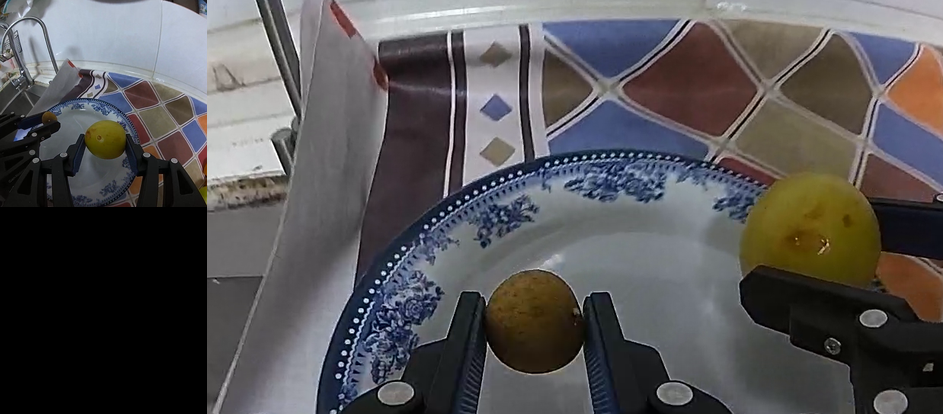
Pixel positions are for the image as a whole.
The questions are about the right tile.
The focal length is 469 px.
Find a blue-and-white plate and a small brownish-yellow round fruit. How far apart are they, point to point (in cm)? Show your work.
Blue-and-white plate: pixel (601, 188), depth ≈ 20.3 cm
Small brownish-yellow round fruit: pixel (535, 328), depth ≈ 10.7 cm
Offset in the image plane ≈ 4.4 cm
Depth offset = 20.3 - 10.7 = 9.6 cm
Total distance = √(offset in the image plane² + depth offset²) = √(4.4² + 9.6²) = 10.6 cm
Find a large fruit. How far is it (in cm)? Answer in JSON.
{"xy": [809, 229], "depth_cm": 11.7}
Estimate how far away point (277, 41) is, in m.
0.155
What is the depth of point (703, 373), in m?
0.148
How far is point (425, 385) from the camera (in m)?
0.084
